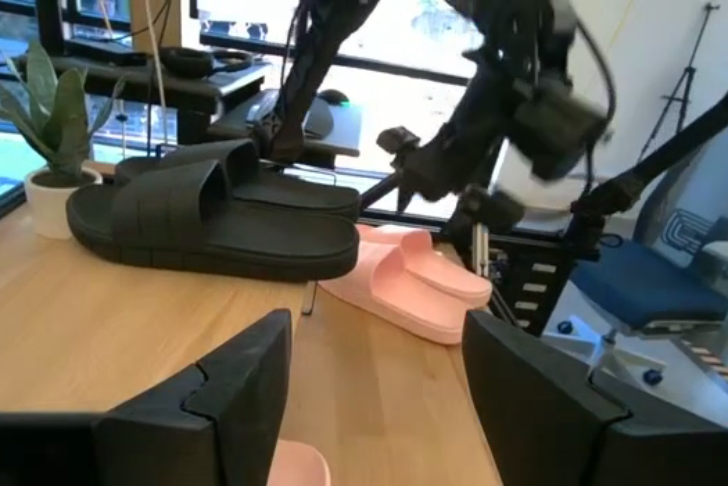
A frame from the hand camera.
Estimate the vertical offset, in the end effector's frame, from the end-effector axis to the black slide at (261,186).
The gripper's vertical error to the black slide at (261,186), expressed in its own frame, is 0.032 metres down.
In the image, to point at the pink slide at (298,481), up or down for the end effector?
Down, in the camera frame.
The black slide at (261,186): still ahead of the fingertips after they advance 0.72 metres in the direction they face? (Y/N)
N
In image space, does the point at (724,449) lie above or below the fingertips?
The point at (724,449) appears below the fingertips in the frame.
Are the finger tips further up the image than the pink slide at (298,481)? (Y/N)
Y.
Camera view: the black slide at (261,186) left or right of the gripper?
My answer: left.
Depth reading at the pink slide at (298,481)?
The camera is 0.360 metres from the pink slide at (298,481).
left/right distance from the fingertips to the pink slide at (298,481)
About 0.043 metres left.
